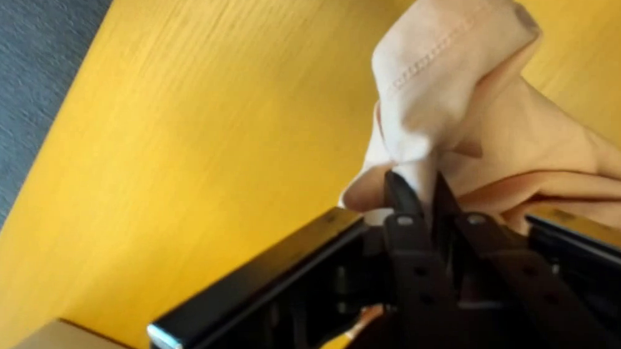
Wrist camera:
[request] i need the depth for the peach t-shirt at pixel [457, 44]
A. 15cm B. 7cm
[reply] A
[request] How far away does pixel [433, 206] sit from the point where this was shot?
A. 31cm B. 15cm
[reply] B
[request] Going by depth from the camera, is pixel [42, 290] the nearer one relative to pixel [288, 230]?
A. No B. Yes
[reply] A
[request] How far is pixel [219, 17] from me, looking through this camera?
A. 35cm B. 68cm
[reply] A
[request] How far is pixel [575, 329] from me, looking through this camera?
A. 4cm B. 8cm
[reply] B
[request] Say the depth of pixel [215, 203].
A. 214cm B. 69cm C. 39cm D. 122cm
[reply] C
